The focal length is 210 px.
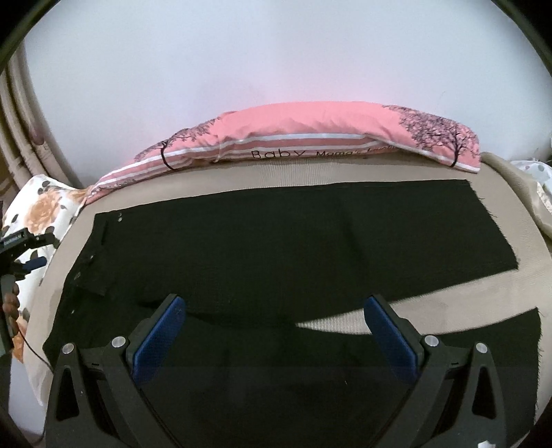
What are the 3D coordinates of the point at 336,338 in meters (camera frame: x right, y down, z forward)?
(0.053, 0.089, 0.162)

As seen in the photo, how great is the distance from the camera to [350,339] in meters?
0.158

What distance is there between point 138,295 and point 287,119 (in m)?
0.335

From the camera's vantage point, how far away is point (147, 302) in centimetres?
20.5

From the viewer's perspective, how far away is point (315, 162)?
13.73 inches

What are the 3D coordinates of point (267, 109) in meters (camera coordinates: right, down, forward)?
(-0.013, -0.224, 0.340)

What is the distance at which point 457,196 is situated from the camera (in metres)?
0.242

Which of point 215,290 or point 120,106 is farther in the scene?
point 120,106

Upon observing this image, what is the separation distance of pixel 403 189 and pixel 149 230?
0.394 metres

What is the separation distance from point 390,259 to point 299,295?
0.105m

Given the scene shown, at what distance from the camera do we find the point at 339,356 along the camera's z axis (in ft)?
0.493

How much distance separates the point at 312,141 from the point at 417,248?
226 mm

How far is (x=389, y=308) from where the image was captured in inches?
3.44

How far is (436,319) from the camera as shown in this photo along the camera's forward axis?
14.6 centimetres

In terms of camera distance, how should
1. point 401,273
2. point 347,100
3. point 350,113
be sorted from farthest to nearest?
point 347,100 → point 350,113 → point 401,273

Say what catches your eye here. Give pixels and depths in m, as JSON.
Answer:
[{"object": "beige bed", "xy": [311, 171], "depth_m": 0.334}, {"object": "pink bolster pillow", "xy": [311, 128], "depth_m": 0.306}]

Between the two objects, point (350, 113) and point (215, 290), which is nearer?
point (215, 290)

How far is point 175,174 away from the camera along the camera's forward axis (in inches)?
16.04
